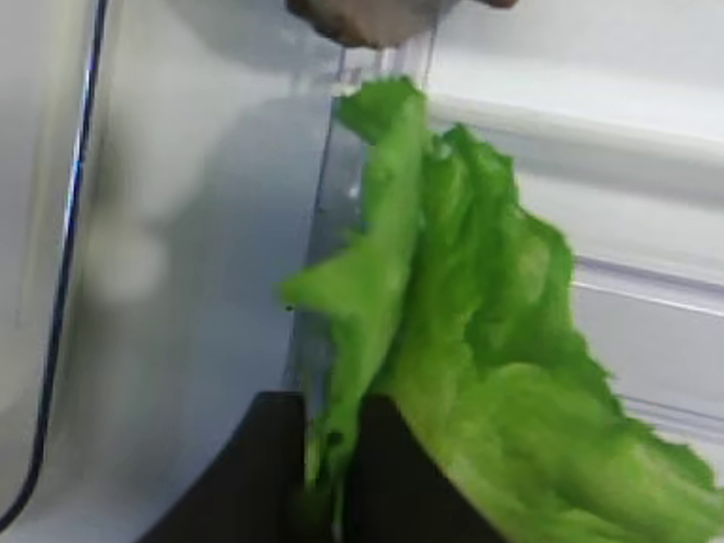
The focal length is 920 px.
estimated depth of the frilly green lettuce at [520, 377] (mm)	124
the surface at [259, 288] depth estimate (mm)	214
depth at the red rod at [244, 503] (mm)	not in frame
